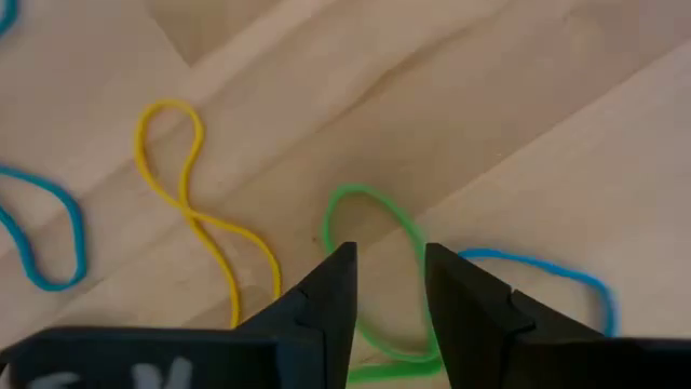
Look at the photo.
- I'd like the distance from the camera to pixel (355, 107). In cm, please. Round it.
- 13 centimetres
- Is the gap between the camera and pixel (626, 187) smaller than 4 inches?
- no
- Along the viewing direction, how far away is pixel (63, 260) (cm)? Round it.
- 14 centimetres
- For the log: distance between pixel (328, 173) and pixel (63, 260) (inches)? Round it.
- 4 inches
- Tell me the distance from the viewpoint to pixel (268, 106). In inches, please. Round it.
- 5 inches
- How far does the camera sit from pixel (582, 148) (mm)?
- 129 millimetres
